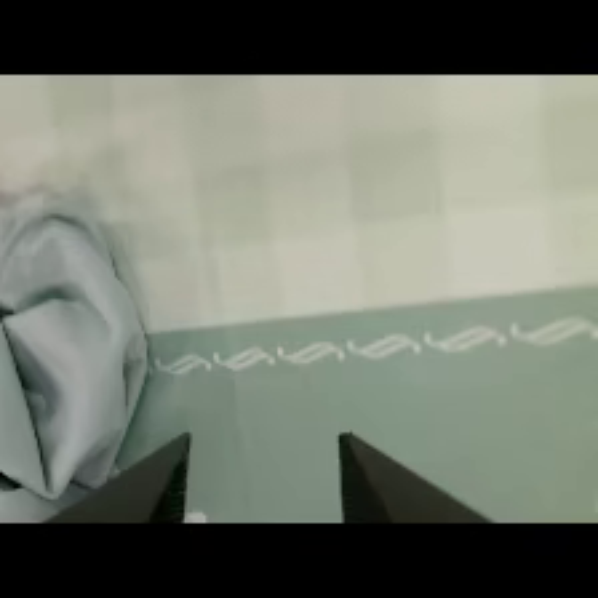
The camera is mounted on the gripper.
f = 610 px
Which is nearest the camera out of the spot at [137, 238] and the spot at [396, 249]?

Going with the spot at [396, 249].

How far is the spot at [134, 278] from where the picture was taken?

33.3 centimetres from the camera.

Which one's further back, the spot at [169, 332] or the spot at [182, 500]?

That would be the spot at [169, 332].

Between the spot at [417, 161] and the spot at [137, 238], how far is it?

approx 15.0 centimetres

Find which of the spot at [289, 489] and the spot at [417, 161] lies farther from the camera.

The spot at [289, 489] is further.

